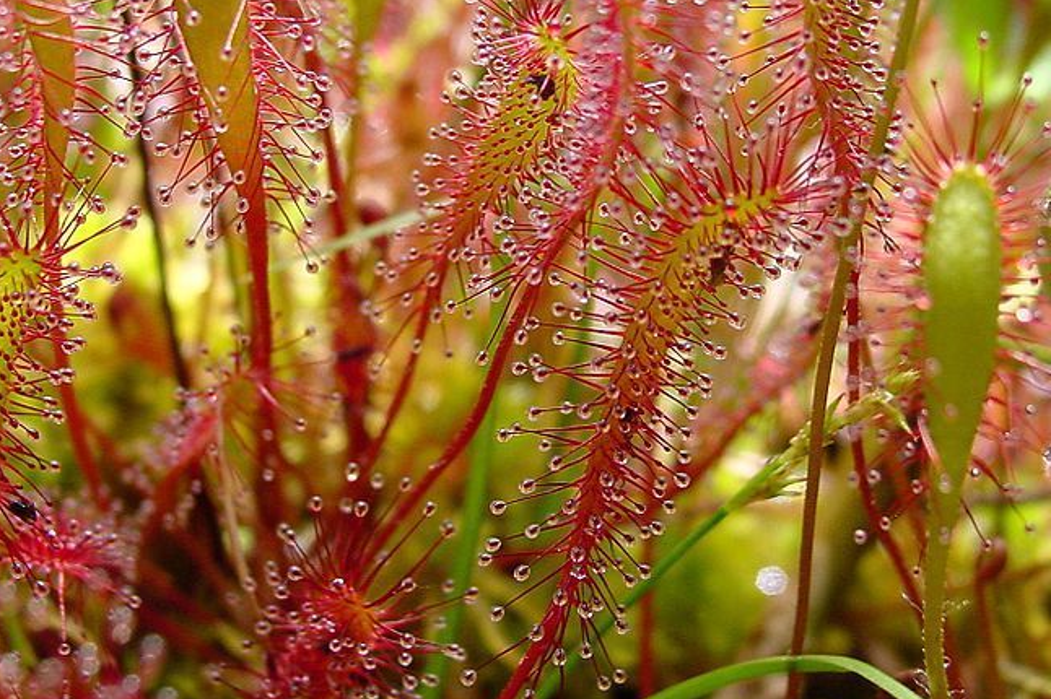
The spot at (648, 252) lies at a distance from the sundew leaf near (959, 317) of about 0.021 m.
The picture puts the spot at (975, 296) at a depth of 0.126 m.
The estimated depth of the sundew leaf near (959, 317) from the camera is 0.126 m.
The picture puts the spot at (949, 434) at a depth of 0.128 m.
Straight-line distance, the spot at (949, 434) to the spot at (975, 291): 0.009 m.
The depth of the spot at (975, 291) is 0.126 m.
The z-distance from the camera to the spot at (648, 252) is 0.139 m.
